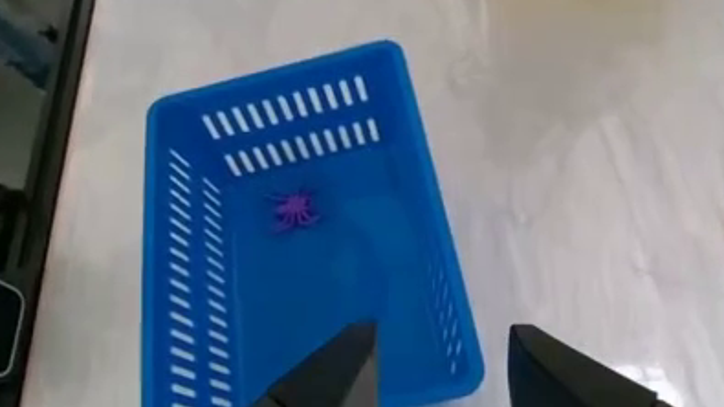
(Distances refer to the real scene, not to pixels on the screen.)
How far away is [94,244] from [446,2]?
0.764ft

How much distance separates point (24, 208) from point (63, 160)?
0.114 ft

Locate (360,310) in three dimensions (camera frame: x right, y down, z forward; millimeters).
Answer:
(0, 47, 256)

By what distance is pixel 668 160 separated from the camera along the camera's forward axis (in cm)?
26.5

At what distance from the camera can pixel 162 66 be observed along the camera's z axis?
14.53 inches

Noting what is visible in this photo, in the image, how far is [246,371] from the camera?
0.253 metres

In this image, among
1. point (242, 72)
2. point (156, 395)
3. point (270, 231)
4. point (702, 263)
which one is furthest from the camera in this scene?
point (242, 72)

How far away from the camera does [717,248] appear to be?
238 mm

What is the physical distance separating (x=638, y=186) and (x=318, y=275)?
0.151 metres

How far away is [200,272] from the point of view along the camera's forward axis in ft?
0.837

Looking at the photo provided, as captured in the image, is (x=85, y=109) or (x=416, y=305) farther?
(x=85, y=109)

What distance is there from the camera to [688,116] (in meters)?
0.274

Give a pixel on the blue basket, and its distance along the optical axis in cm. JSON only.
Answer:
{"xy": [303, 224], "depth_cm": 28.4}

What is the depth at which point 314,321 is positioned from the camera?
25.8cm

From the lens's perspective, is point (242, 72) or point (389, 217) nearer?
point (389, 217)

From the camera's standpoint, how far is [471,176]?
0.283 metres

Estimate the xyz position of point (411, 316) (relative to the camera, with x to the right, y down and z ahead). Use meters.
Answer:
(0.021, 0.048, 0.249)

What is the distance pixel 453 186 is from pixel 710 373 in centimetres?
13.4
